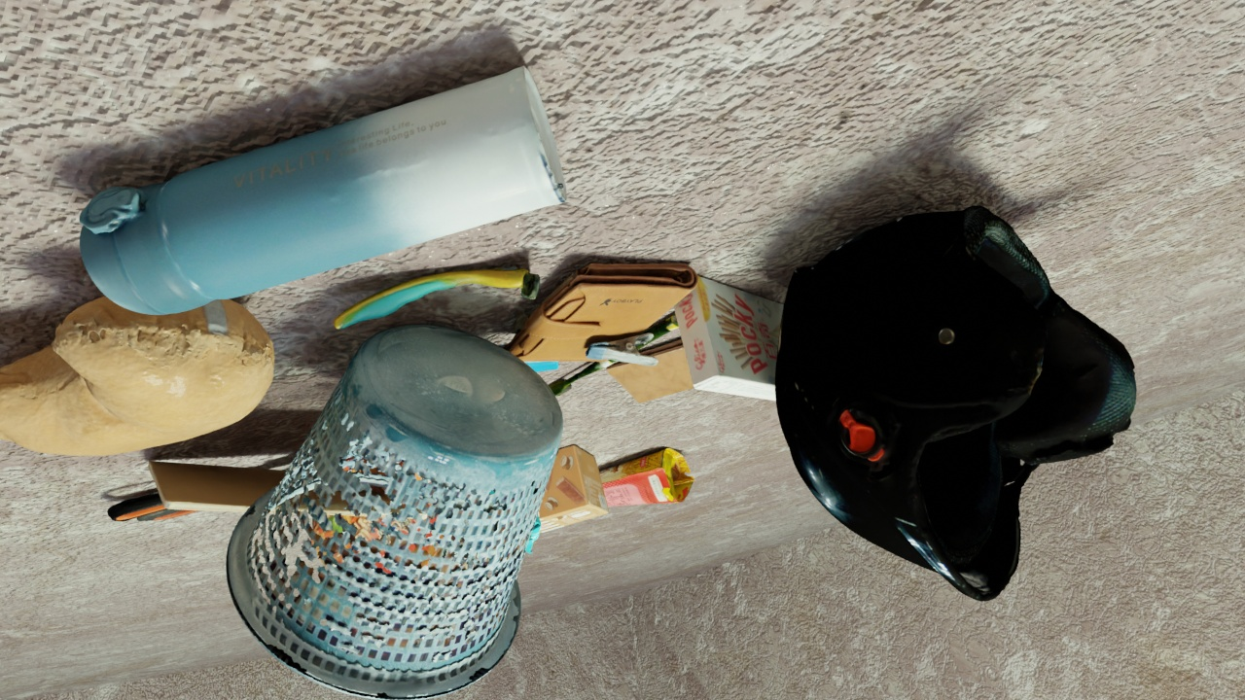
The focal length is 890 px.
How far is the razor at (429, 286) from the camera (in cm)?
57.8
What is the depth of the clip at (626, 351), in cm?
69.1
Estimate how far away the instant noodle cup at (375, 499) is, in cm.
93.7
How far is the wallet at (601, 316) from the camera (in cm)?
67.2
